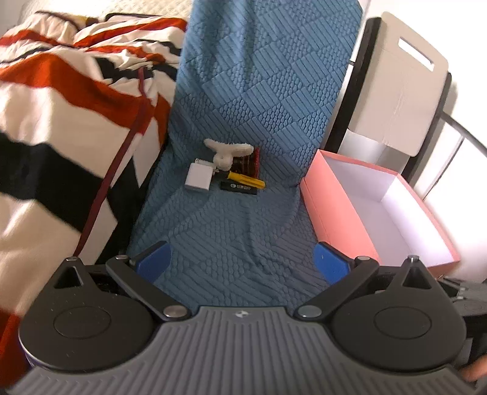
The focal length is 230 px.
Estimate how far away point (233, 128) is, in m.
0.51
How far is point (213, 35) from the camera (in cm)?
38.2
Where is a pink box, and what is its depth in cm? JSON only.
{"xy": [362, 209], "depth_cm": 58.8}
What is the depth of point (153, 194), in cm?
42.2
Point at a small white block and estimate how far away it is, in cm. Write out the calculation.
Location: (198, 179)
Edge pixels: (195, 189), (202, 164)
Size in pixels = √((202 − 195)² + (189 − 164)²) = 26 px
Real size ≈ 5.6 cm
Distance = focal length × real size / size in pixels = 230 × 5.6 / 26 = 49.5 cm
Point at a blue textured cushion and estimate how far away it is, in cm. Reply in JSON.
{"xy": [261, 74], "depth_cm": 43.6}
